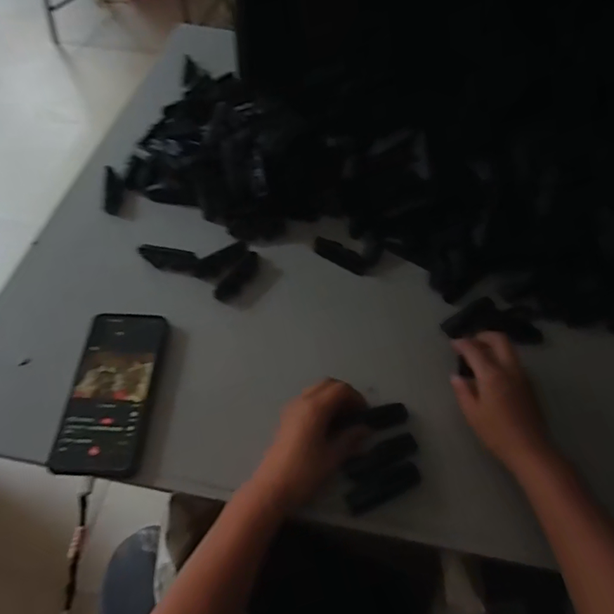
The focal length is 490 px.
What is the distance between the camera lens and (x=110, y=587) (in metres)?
0.602

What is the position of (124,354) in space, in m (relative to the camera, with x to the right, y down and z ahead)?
(-0.192, 0.050, 0.510)

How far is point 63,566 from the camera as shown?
87.3 centimetres

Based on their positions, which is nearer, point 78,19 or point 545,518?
point 545,518

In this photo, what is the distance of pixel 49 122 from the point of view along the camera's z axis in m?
1.804

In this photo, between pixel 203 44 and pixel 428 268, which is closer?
pixel 428 268

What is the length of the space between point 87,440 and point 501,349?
0.407 m

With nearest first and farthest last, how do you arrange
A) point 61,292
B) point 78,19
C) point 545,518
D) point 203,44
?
point 545,518
point 61,292
point 203,44
point 78,19

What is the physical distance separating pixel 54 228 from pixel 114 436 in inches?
11.75

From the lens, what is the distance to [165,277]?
0.581 meters

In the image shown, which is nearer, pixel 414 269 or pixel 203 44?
pixel 414 269

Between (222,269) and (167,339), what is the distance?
4.35 inches

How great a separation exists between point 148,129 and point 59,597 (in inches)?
32.00

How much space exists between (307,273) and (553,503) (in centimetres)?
34.5

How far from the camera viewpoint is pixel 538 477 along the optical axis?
0.413m

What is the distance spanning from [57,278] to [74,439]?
0.661 ft

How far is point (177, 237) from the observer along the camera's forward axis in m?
0.611

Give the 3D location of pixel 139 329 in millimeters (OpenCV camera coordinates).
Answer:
(-180, 24, 525)

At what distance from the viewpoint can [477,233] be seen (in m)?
0.583

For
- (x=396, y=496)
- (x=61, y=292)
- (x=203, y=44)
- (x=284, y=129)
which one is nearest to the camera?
(x=396, y=496)

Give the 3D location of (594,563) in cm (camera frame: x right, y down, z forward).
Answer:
(21.8, 19.5, 37.0)

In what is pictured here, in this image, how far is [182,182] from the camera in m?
0.645

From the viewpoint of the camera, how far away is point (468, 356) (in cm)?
48.4
